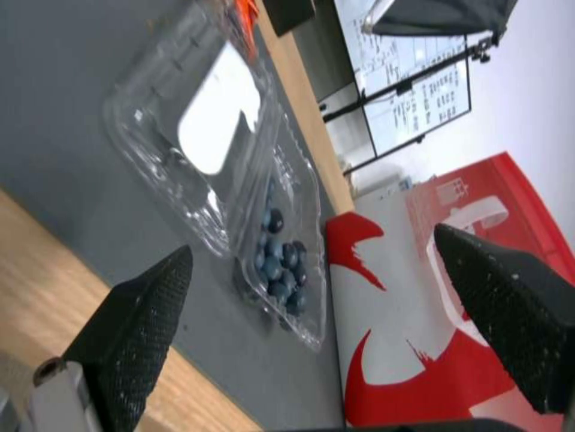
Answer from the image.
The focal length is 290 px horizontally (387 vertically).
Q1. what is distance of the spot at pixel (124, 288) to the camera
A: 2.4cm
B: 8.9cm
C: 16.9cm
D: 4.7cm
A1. B

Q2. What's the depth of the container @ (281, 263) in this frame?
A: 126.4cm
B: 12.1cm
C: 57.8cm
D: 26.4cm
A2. D

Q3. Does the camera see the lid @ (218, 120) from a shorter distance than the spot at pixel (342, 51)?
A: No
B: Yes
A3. B

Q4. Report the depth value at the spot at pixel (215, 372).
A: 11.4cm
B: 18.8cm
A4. B

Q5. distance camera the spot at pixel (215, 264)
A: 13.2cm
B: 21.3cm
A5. B

